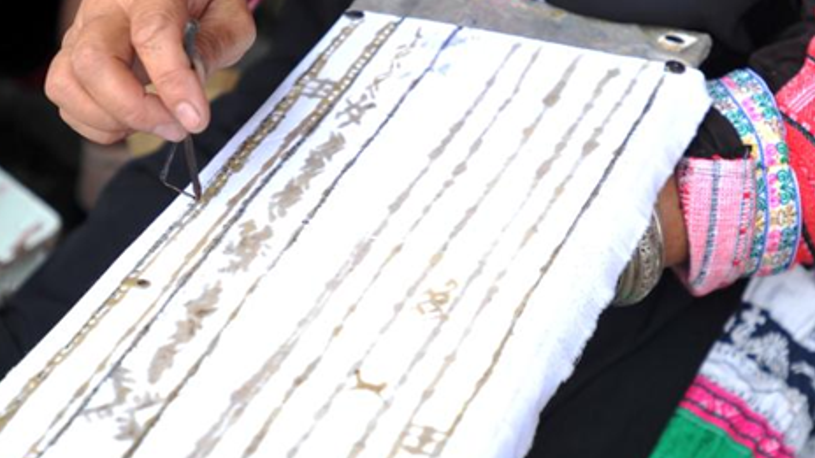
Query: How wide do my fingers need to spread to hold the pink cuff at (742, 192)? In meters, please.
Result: Somewhere near 0.063 m.
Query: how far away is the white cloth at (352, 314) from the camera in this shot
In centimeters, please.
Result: Looks like 78.6 cm.
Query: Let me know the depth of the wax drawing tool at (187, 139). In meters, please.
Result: About 0.843 m.
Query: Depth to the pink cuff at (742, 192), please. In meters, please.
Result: Roughly 0.878 m.
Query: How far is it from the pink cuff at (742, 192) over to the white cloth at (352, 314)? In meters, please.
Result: approx 0.226 m
